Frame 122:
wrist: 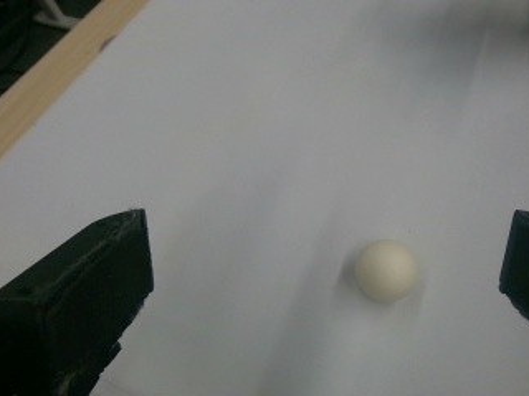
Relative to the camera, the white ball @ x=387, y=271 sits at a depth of 223 mm.
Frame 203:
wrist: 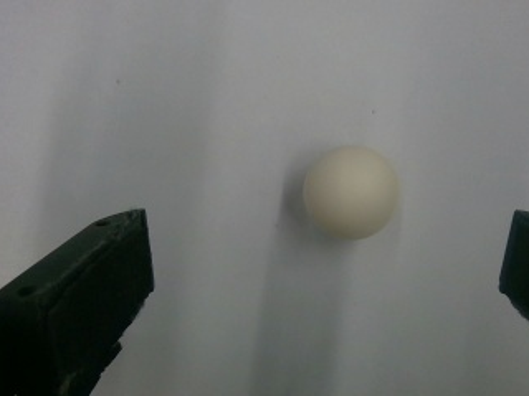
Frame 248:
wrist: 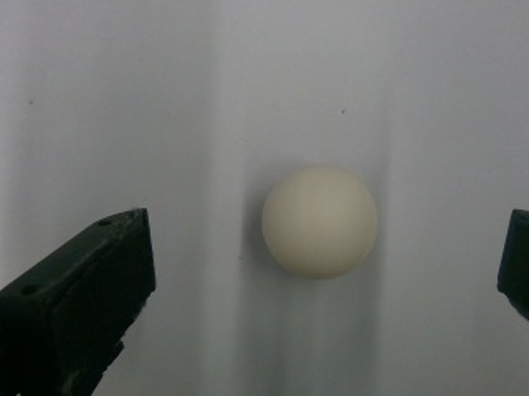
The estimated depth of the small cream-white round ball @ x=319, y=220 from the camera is 114 mm.
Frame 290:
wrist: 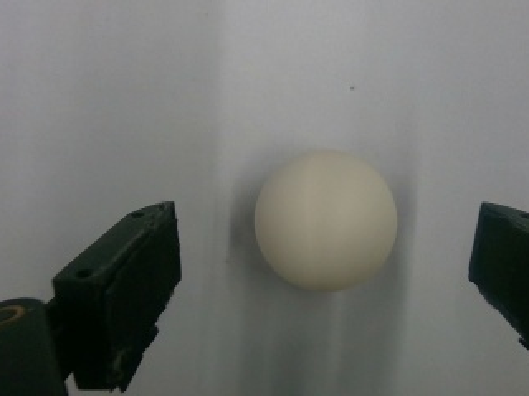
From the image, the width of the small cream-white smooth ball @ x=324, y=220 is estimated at 39 mm.
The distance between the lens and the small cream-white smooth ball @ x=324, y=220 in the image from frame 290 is 91 mm.
